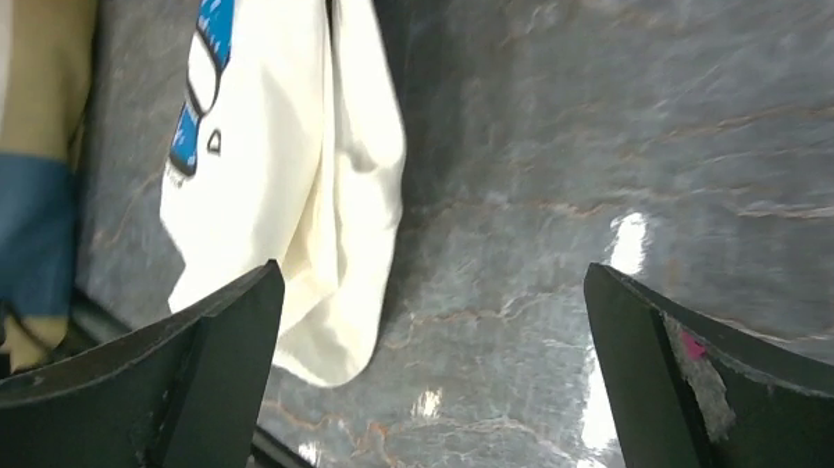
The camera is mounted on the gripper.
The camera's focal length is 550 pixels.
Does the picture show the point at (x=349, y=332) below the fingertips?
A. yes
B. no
A. yes
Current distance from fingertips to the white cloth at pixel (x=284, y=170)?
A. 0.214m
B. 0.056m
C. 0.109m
C. 0.109m
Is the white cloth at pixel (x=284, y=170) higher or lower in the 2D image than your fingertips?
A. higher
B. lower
A. higher
